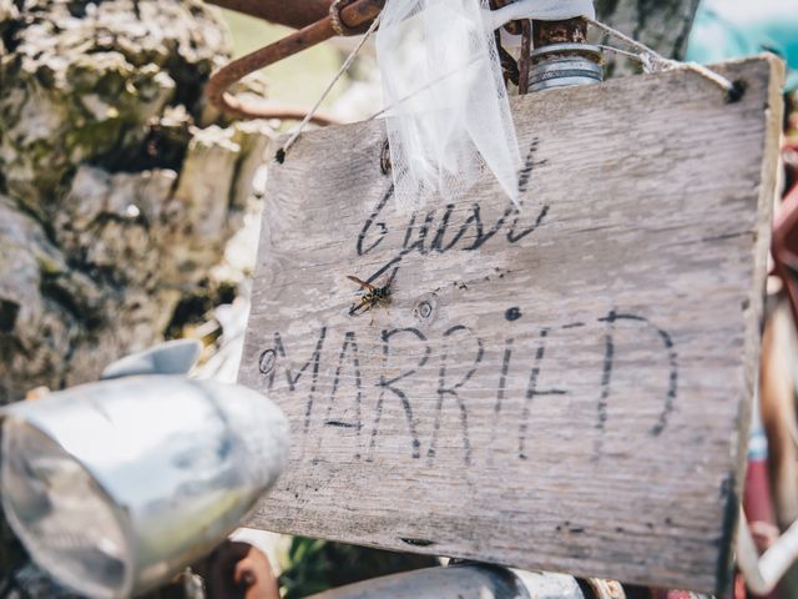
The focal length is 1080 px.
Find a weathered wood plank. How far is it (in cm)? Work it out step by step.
Pixel: (529, 336)
Endpoints: (256, 516), (768, 216)
Apparent size = √((768 - 256)² + (516 - 216)²) = 593 px
True size ≈ 27.0 cm
Depth = focal length · true size / apparent size = 1080 · 27.0 / 593 = 49.2 cm
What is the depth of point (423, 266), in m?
0.538
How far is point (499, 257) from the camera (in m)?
0.512
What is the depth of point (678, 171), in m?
0.477
